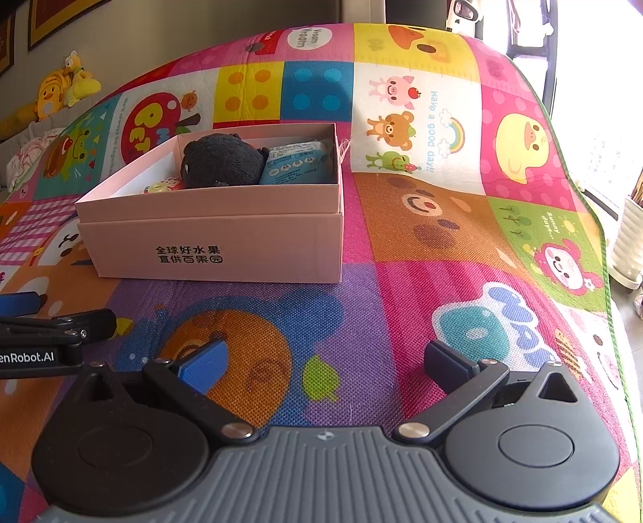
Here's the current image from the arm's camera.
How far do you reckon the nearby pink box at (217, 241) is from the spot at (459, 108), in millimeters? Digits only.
400

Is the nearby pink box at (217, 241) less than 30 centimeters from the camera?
yes

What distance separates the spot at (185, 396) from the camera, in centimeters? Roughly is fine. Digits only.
7

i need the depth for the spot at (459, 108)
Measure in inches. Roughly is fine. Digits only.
15

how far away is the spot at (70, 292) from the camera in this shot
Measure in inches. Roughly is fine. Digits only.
7

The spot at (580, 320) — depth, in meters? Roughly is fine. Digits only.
0.24

